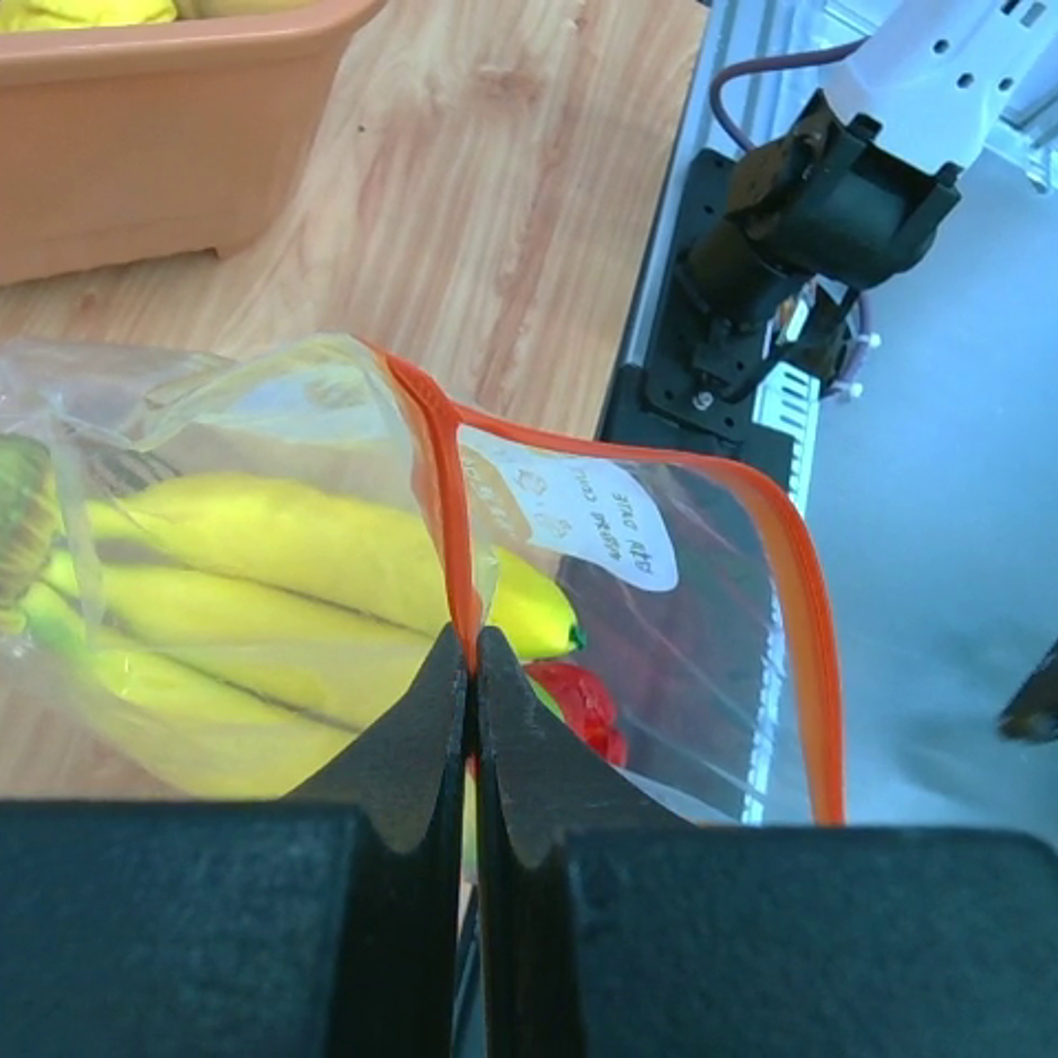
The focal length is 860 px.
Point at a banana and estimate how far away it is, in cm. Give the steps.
Location: (254, 644)
Endpoints: (214, 676), (246, 580)
Apparent span = sqrt((246 - 214)^2 + (676 - 580)^2) = 101 px
Actual span ≈ 3.0 cm
Depth = focal length * actual span / apparent span = 860 * 3.0 / 101 = 25.5 cm
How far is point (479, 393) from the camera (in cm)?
45.7
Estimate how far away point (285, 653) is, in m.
0.244
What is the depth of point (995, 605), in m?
0.533
